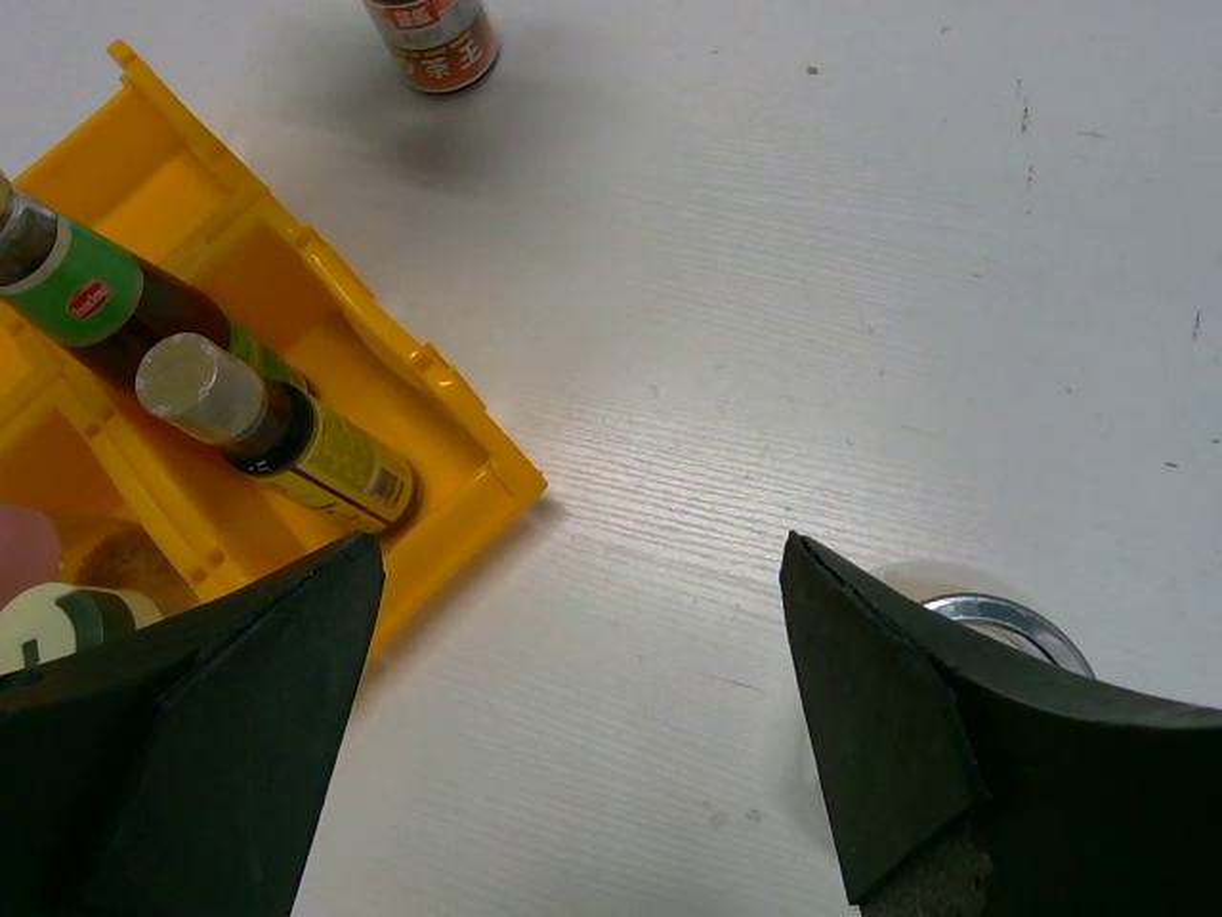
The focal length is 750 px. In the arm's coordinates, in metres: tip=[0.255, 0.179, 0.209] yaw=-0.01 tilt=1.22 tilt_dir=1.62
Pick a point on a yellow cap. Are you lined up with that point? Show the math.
Yellow cap: at (193, 386)
Going straight down, the gripper lands at: (667, 645)
Error right in the picture: about -0.130 m
Error up in the picture: about 0.064 m
Picture right, in the arm's axes = (cos(yaw), sin(yaw)) = (cos(-0.01), sin(-0.01)) = (1.000, -0.010)
Picture up, in the arm's axes = (-sin(yaw), cos(yaw)) = (0.010, 1.000)
Move = error right * picture right + error up * picture up = -0.130 * (1.000, -0.010) + 0.064 * (0.010, 1.000) = (-0.129, 0.065) m
Target = tip + move = (0.255, 0.179) + (-0.129, 0.065) = (0.126, 0.244) m
Distance to move = sqrt((-0.129)^2 + 0.065^2) = 0.144 m
Lined up (within 0.02 m)? 0.144 >= 0.02, so no
